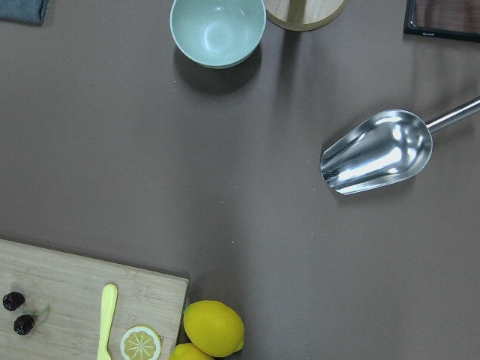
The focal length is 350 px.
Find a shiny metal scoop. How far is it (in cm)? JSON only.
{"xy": [387, 149], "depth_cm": 48.7}
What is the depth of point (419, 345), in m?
0.493
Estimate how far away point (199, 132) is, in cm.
53.1
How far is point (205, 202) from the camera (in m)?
0.525
